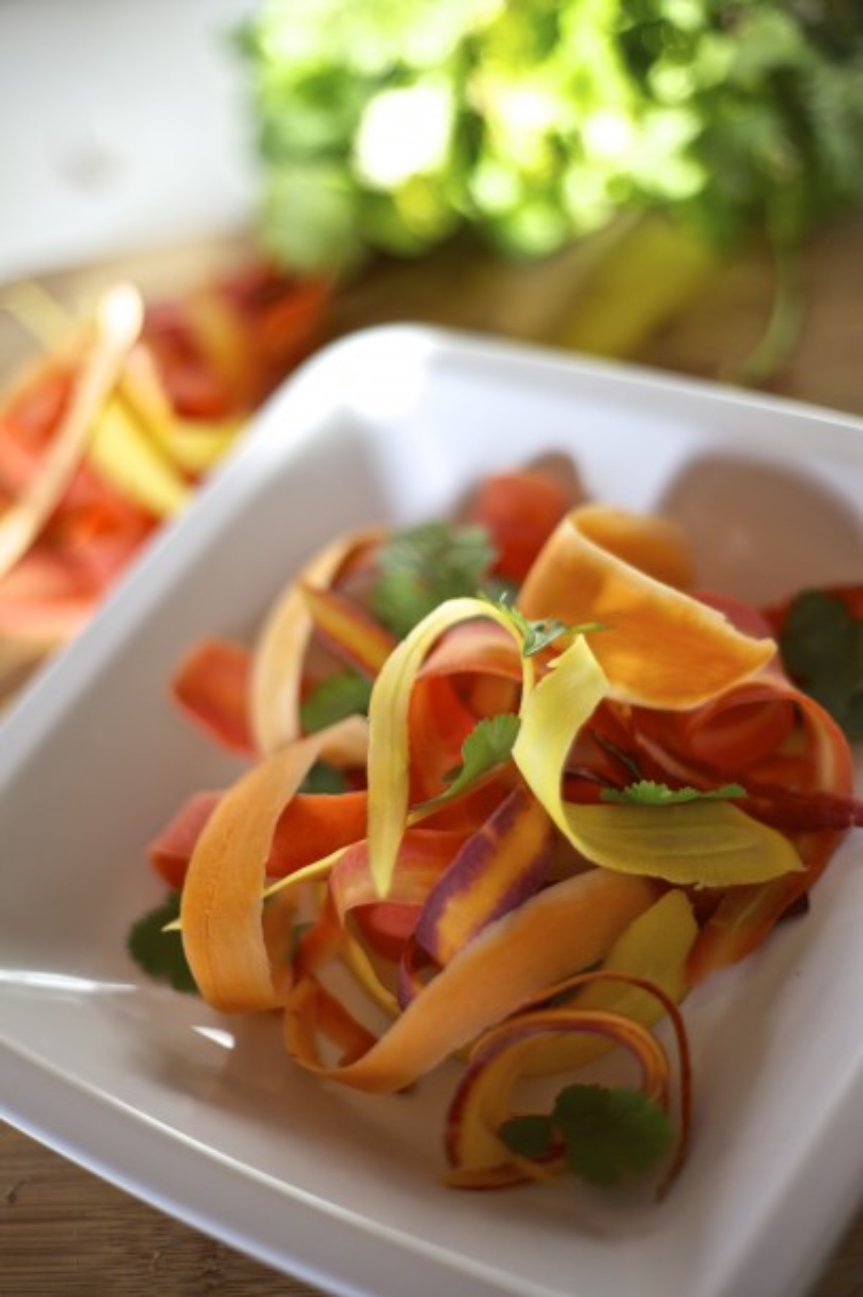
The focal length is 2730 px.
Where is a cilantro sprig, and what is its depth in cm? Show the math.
Location: (596, 1132)
Opposite edges: (500, 1132), (674, 1136)
Size in the image = √((674 − 500)² + (1136 − 1132)²) = 174 px
Physical size ≈ 3.4 cm
Distance from the camera = focal length × physical size ÷ size in the image = 2730 × 3.4 ÷ 174 = 53.3 cm
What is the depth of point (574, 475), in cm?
67.1
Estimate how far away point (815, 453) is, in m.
0.625
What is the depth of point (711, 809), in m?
0.552
